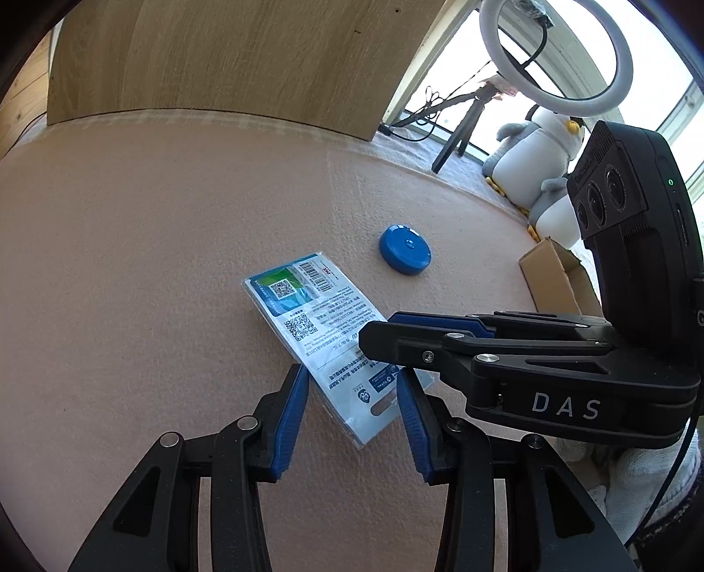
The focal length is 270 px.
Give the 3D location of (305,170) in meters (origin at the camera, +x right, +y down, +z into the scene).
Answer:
(-0.049, -0.131, 0.250)

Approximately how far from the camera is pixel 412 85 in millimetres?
341

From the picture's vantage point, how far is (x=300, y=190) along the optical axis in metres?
0.232

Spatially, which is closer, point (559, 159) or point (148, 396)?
point (148, 396)

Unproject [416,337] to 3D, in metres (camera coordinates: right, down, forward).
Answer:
(0.026, 0.016, 0.110)

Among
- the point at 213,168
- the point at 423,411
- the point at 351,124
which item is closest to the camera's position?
the point at 423,411

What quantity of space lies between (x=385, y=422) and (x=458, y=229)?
0.269 metres

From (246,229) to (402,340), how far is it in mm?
145

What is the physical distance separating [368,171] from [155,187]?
0.231 m

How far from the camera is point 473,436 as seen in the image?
0.223 ft

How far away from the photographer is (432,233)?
284 millimetres

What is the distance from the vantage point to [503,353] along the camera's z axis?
7.9cm

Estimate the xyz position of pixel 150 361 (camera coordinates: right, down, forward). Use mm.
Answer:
(-115, 34, 119)

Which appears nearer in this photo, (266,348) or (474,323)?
(474,323)

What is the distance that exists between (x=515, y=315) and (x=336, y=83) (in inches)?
13.18

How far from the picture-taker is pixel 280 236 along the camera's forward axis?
0.198m

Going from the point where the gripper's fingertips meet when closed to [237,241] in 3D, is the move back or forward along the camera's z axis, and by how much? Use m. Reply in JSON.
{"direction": "forward", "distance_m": 0.050}

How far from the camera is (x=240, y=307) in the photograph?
15.9cm

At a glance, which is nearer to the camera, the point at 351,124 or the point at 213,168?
the point at 213,168

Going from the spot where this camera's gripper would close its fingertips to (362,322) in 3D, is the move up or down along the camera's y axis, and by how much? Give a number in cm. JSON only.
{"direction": "up", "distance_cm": 2.3}

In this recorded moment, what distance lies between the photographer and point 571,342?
0.240 ft

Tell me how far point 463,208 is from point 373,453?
13.43 inches

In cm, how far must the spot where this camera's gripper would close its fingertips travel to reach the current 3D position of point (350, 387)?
0.9

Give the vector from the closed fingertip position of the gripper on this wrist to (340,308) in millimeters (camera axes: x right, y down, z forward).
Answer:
(-7, -31, 16)

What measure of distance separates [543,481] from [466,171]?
1.772 feet

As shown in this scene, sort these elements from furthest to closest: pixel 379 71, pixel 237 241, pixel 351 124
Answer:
pixel 351 124 → pixel 379 71 → pixel 237 241

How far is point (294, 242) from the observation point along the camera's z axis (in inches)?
7.88
